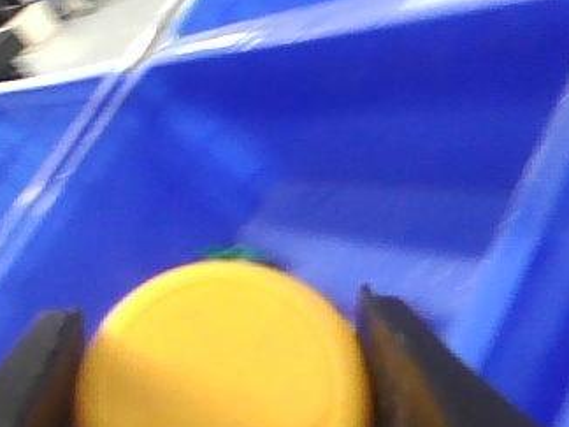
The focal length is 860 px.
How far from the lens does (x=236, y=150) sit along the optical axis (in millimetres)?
712

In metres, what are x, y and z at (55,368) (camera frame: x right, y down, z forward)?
(-0.025, 0.017, 0.096)

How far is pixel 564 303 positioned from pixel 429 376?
231 mm

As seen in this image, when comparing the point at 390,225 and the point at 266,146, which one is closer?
the point at 390,225

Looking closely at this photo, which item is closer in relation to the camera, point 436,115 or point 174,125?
point 436,115

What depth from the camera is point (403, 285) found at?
1.897ft

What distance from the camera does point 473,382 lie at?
93mm

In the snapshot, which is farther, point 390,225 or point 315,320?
point 390,225

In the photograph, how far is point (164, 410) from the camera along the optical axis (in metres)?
0.106

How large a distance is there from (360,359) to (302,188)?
598 millimetres

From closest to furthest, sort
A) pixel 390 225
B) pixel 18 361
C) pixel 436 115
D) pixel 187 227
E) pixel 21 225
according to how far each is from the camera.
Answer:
pixel 18 361
pixel 436 115
pixel 390 225
pixel 21 225
pixel 187 227

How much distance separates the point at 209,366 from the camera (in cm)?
11.0

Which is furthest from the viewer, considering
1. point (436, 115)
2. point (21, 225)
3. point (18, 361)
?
point (21, 225)

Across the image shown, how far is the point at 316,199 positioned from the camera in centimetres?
69.0

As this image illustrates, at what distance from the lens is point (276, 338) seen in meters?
0.113

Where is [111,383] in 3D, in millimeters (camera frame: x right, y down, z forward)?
(-21, 21, 107)

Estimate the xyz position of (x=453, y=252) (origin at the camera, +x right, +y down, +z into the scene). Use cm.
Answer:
(10.6, 2.4, 56.5)

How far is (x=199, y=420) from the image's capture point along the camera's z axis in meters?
0.106

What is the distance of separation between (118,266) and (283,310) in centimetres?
56.6

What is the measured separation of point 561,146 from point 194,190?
1.366ft

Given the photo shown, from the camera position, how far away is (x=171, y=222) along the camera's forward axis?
2.268ft

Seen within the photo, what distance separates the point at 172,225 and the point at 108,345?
1.925 ft
